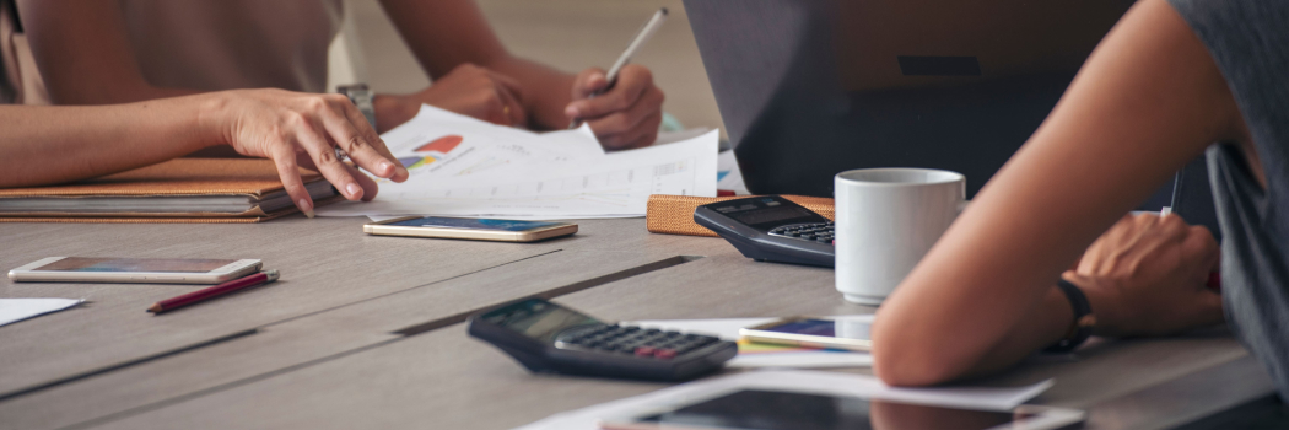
[INFO] distance from camera to the white ceramic mug at (890, 225): 96.3 cm.
[INFO] farthest of pixel (934, 130) and pixel (862, 240): Pixel (934, 130).
[INFO] the black calculator at (596, 345) distance from lens: 84.7 cm.
[INFO] closer to viewer pixel (150, 121) vs pixel (1269, 47): Pixel (1269, 47).
